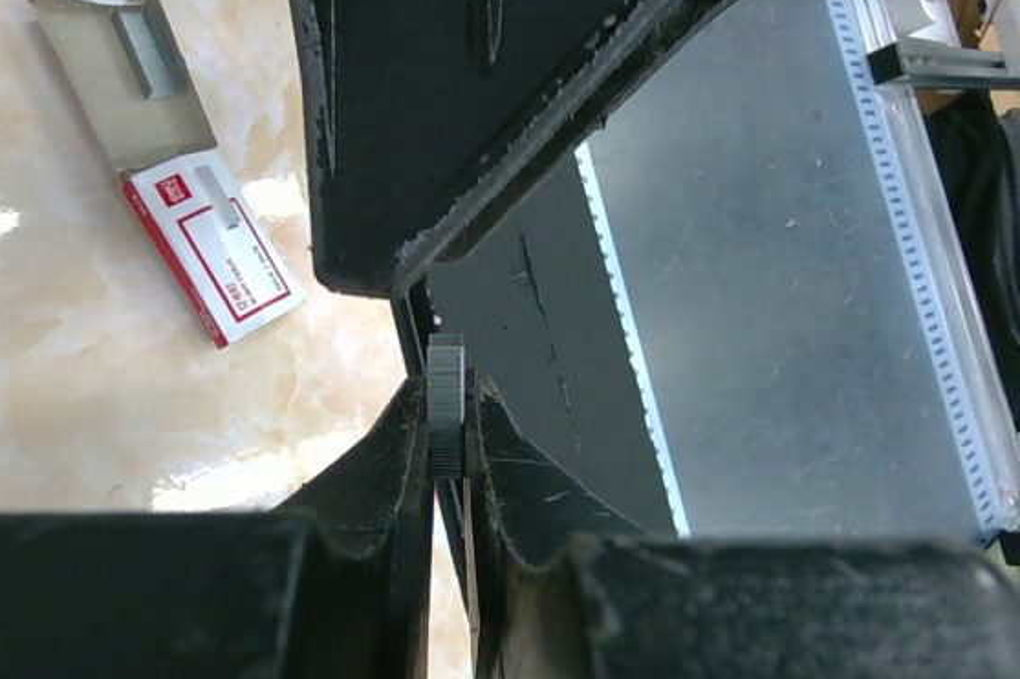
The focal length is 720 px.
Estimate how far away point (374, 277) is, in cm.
9.9
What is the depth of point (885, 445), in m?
0.522
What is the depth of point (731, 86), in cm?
50.2
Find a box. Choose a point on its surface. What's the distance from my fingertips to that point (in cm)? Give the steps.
Where the fingertips would meet: at (447, 393), depth ~ 14.9 cm
Box: at (107, 26), depth ~ 27.3 cm
Ahead = object depth - fingertip depth = 27.3 - 14.9 = 12.4 cm
Right of the fingertips ~ -13.0 cm
Down from the fingertips ~ -12.5 cm
Distance = sqrt(ahead**2 + right**2 + down**2) = sqrt(12.4**2 + (-13.0)**2 + (-12.5)**2) = 21.9 cm
